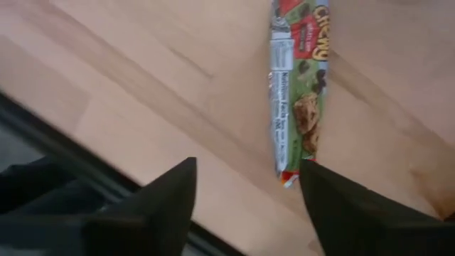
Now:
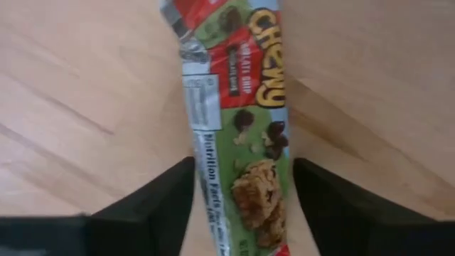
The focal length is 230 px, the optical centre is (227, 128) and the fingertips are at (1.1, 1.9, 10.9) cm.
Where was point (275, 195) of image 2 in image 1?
[315, 116]
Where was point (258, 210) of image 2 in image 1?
[305, 122]
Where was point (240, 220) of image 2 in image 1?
[295, 126]
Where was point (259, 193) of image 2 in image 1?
[307, 112]
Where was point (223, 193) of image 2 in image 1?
[288, 108]
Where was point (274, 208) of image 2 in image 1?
[313, 125]
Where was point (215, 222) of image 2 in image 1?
[280, 128]
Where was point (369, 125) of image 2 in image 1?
[372, 80]
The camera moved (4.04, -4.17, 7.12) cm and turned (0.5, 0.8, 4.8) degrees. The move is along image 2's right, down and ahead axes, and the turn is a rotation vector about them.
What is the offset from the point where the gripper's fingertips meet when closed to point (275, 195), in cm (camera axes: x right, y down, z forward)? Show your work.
Same point in image 1: (315, 116)
Lens distortion: small
Corrected for the turn = (315, 116) rotated by (-0.5, -0.8, -4.8) degrees = (310, 111)
Disparity in y = 111 - 195 = -84 px
Pixels from centre = 111 - 128 = -17 px
Depth = (focal length × move down - pixels from centre × move ahead) / disparity = (230 × (-4.17) - (-17) × 7.12) / (-84) = (-959.1 - (-121.04)) / (-84) = -838.06 / (-84) = 10.0 cm
Right of the camera = (x - centre x) × depth / focal length = (275 - 227) × 10.0 / 230 = 2.1 cm
Down from the camera = (y - centre y) × depth / focal length = (195 - 128) × 10.0 / 230 = 2.9 cm
Offset = (right, down, depth) - fingertips = (2.1, 2.9, 10.0) - (1.1, 1.9, 10.9) = (1.0, 1.0, -0.9) cm
Between the fingers? yes
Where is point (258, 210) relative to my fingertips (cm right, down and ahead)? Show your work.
Same point in image 1: (305, 122)
Lens distortion: small
Corrected for the turn = (305, 122) rotated by (-0.5, -0.8, -4.8) degrees = (301, 118)
Disparity in y = 118 - 210 = -92 px
Pixels from centre = 118 - 128 = -10 px
Depth = (focal length × move down - pixels from centre × move ahead) / disparity = (230 × (-4.17) - (-10) × 7.12) / (-92) = (-959.1 - (-71.2)) / (-92) = -887.9 / (-92) = 9.7 cm
Right of the camera = (x - centre x) × depth / focal length = (258 - 227) × 9.7 / 230 = 1.3 cm
Down from the camera = (y - centre y) × depth / focal length = (210 - 128) × 9.7 / 230 = 3.5 cm
Offset = (right, down, depth) - fingertips = (1.3, 3.5, 9.7) - (1.1, 1.9, 10.9) = (0.2, 1.6, -1.2) cm
Between the fingers? maybe
